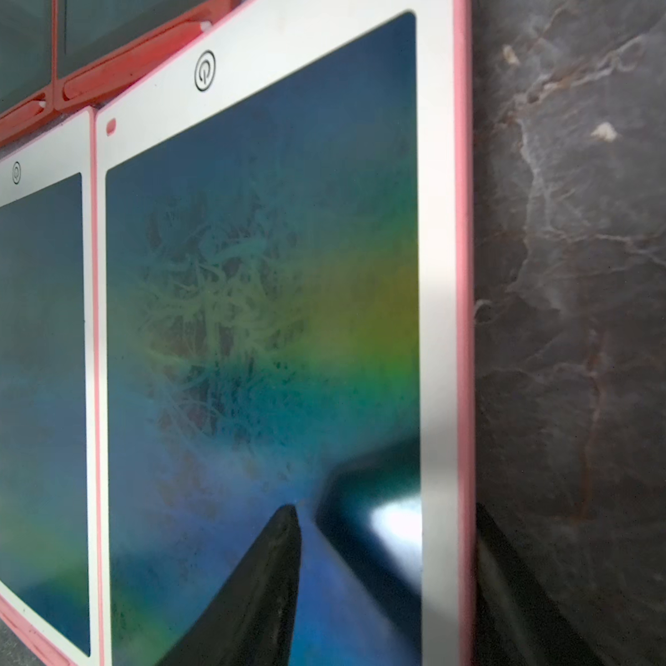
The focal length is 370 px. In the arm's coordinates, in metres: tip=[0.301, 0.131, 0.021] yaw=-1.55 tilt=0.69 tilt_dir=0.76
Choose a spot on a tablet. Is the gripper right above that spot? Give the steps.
Tablet: pixel (287, 308)
Where the gripper would land: (391, 529)
Gap right in the picture ≈ -0.035 m
Gap up in the picture ≈ 0.055 m
Picture right, in the arm's axes = (cos(yaw), sin(yaw)) = (cos(-1.55), sin(-1.55)) = (0.021, -1.000)
Picture up, in the arm's axes = (-sin(yaw), cos(yaw)) = (1.000, 0.021)
Move = gap right × picture right + gap up × picture up = -0.035 × (0.021, -1.000) + 0.055 × (1.000, 0.021) = (0.054, 0.036) m
New position = tip + move = (0.301, 0.131) + (0.054, 0.036) = (0.355, 0.167) m
Distance to move = √(0.054² + 0.036²) = 0.065 m
Lined up (within 0.02 m)? 0.065 ≥ 0.02, so no
